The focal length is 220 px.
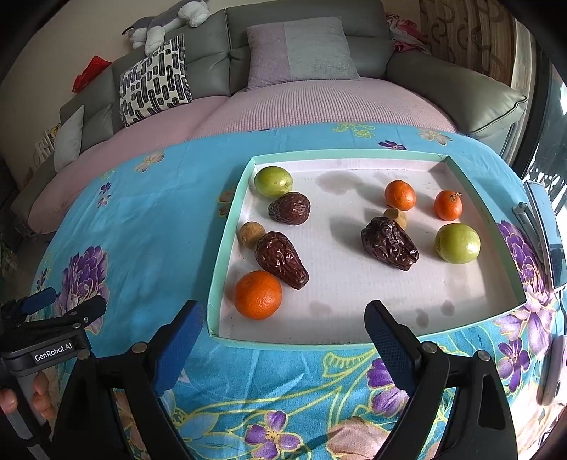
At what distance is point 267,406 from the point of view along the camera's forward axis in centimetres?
12.8

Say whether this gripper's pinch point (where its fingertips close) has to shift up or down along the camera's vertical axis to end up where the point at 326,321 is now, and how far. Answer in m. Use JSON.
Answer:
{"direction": "down", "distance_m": 0.026}

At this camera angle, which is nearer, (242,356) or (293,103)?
(242,356)

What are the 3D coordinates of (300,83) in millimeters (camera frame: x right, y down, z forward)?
(60, -523, 570)

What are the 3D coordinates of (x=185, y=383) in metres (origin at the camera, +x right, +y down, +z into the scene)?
(-0.082, 0.119, 0.142)

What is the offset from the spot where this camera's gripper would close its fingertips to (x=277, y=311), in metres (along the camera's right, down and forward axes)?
(-0.005, 0.020, 0.045)

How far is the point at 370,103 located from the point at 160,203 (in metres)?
0.504

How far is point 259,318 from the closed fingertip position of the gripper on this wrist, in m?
0.038

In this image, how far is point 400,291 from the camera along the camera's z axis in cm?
16.6

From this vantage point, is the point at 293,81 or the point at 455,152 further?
the point at 293,81

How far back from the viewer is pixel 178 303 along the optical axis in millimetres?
192

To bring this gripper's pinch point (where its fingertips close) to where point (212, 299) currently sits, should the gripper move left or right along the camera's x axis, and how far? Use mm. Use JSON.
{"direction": "left", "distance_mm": 56}

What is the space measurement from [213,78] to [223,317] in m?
1.032

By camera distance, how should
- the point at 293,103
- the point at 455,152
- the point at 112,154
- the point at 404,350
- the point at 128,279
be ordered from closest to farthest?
the point at 404,350 → the point at 128,279 → the point at 455,152 → the point at 293,103 → the point at 112,154

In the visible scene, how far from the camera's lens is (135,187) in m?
0.345

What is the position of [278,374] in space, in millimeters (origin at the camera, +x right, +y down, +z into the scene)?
(-3, 100, 144)

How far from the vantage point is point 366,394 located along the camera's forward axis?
12.3 cm

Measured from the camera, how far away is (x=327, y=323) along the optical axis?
16.2 cm

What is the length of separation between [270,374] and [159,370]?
0.107 meters

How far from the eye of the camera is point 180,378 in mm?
145

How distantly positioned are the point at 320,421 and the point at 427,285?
146 millimetres

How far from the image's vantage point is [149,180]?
1.142 ft

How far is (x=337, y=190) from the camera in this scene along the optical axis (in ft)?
0.816

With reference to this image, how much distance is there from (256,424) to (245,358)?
57mm

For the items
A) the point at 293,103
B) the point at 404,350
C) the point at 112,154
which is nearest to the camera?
the point at 404,350

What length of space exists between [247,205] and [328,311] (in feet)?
0.492

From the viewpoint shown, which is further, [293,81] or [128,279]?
[293,81]
